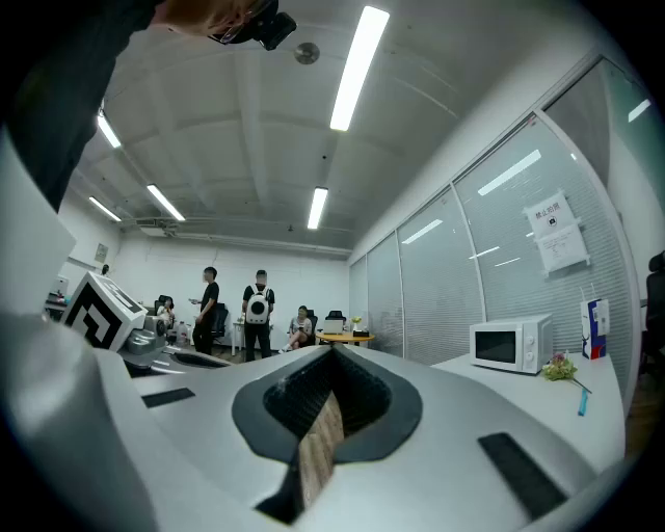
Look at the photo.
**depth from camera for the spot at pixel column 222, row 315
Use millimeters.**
3207 millimeters

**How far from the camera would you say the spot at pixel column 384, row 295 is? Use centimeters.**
242.7 centimeters

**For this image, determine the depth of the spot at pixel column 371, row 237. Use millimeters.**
3059 millimeters

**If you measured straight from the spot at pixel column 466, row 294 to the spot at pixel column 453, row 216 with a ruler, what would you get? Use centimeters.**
75.5 centimeters

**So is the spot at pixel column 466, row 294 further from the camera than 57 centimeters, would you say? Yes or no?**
Yes

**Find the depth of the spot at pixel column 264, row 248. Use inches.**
156.4 inches

